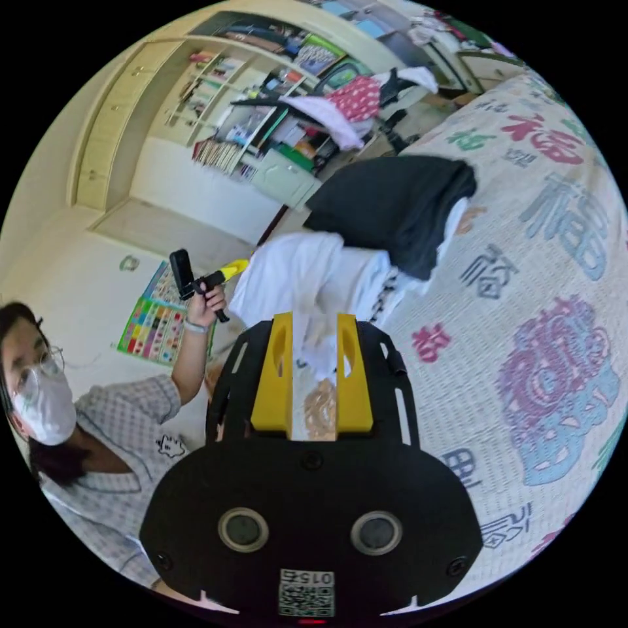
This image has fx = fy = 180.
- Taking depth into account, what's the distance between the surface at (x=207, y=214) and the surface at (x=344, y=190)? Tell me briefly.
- Approximately 2.33 metres.
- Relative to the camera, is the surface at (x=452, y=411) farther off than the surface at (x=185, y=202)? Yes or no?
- no
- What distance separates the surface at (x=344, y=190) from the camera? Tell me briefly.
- Roughly 0.31 metres.
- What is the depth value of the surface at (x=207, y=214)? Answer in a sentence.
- That's 1.87 metres.
